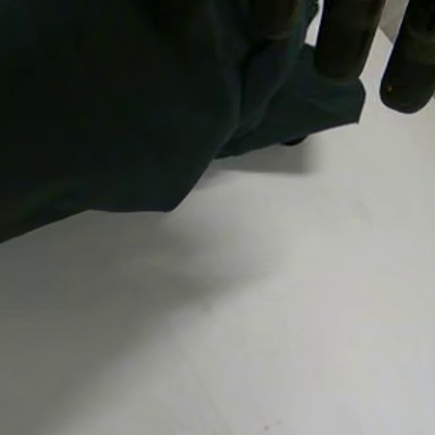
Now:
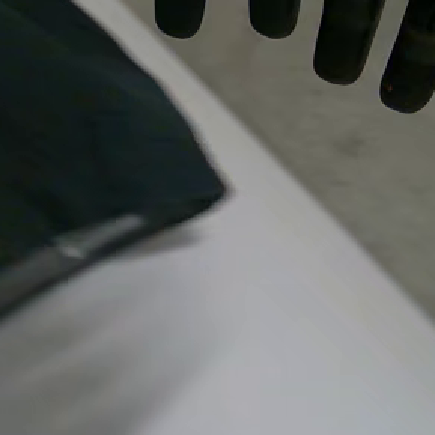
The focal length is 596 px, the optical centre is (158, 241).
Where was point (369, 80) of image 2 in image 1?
out of view
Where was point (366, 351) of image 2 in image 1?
out of view
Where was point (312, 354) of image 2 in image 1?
out of view
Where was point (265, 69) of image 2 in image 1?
out of view
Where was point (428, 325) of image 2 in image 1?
out of view
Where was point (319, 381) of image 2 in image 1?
out of view
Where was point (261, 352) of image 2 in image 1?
out of view
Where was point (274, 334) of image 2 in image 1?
out of view
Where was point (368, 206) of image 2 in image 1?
out of view
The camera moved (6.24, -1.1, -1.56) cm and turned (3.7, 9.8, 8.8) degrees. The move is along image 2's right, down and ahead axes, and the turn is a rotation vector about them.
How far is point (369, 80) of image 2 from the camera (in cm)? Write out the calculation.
In image 1: out of view, so can't triangulate
Depth ≈ 64.2 cm
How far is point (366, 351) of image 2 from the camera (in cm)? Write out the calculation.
In image 1: out of view, so can't triangulate
Depth ≈ 49.7 cm
